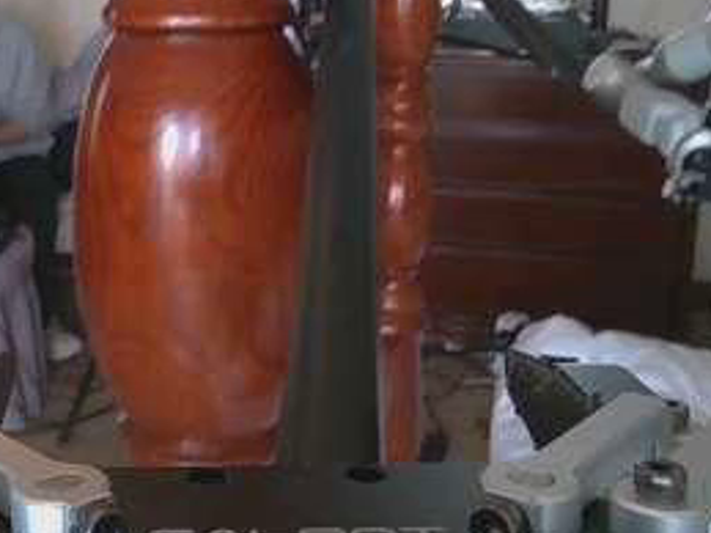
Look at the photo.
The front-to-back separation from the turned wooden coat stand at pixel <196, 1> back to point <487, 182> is 2.918 m.
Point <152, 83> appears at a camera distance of 0.304 m.
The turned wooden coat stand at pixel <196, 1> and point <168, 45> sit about 0.015 m from each other.
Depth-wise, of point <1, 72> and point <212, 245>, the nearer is point <212, 245>.
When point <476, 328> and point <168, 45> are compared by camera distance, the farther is point <476, 328>.
